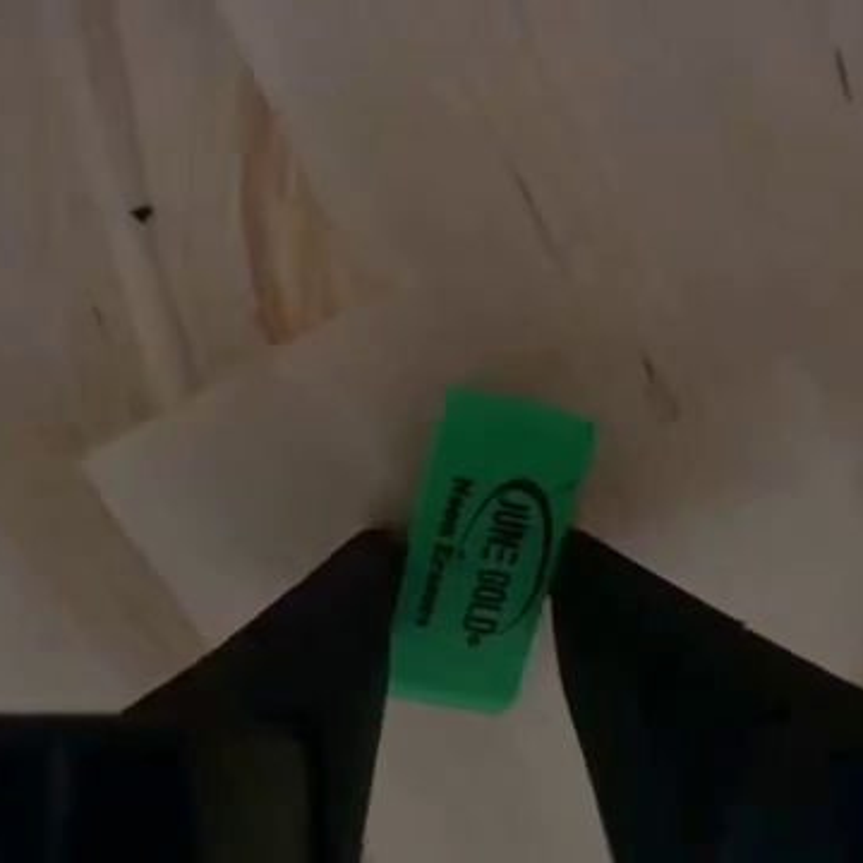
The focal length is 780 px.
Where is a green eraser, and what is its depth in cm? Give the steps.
Location: (511, 444)
Opposite edges: (437, 704), (525, 400)
Apparent span = sqrt((525 - 437)^2 + (704 - 400)^2) = 316 px
Actual span ≈ 4.0 cm
Distance from the camera = focal length * actual span / apparent span = 780 * 4.0 / 316 = 9.9 cm
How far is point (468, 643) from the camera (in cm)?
9.7
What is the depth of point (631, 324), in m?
0.09
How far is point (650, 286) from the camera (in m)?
0.09
